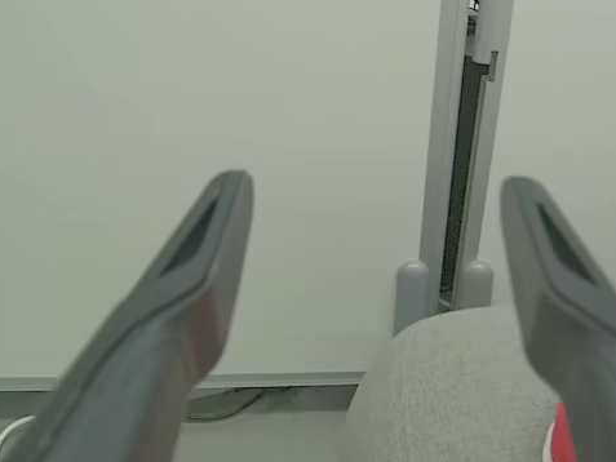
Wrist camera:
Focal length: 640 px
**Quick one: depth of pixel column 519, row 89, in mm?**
~675 mm

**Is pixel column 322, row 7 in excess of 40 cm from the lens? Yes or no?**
yes

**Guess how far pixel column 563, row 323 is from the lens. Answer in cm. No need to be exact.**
~8 cm

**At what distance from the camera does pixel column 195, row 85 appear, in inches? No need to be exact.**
~27 in

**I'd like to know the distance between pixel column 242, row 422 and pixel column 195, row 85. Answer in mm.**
~461 mm

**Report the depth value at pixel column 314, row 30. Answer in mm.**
~652 mm

